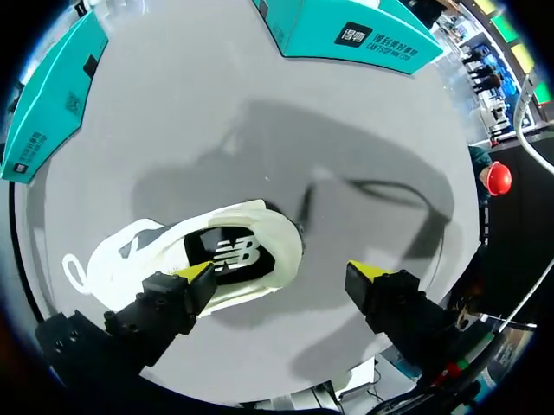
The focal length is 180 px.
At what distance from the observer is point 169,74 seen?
202 millimetres

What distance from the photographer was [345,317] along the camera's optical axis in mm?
237

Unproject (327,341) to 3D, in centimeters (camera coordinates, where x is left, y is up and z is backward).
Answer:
(-8.1, -23.5, -23.0)

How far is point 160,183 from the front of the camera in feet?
0.65

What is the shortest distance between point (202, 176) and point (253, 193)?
6.6 centimetres

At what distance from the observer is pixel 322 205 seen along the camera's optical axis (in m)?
0.24

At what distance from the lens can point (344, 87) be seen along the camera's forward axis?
0.840 ft

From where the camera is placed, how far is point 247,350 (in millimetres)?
207

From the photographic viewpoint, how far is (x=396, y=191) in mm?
264

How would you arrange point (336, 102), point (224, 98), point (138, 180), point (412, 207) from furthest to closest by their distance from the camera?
point (412, 207)
point (336, 102)
point (224, 98)
point (138, 180)

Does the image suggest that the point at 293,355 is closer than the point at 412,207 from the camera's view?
Yes

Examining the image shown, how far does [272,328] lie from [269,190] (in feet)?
0.64

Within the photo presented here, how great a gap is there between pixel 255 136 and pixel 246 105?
50mm

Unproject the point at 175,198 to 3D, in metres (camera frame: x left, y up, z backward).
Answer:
(0.129, 0.002, -0.203)

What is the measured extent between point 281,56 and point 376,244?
1.120 ft

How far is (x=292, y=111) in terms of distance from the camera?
0.773ft

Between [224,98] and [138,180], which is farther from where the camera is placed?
[224,98]
